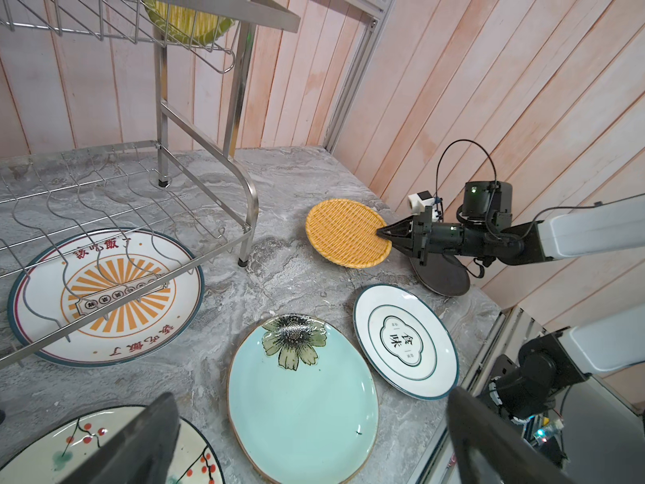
The range from the camera to the sunburst plate at (175, 309) is 35.6 cm.
From the viewpoint of this photo, pixel (411, 401) is 40.5 cm away.
Of pixel (215, 212) and pixel (497, 80), the one farther from the camera is pixel (497, 80).
Pixel (464, 209) is more remote from the camera than pixel (270, 325) by 12.6 cm.
From the lens, pixel (492, 309) is about 64.5 cm away.
The distance from the camera to pixel (425, 335) comes out to 50.3 cm.
As the crow flies, pixel (411, 401) to the sunburst plate at (175, 309) is 36.0 cm.
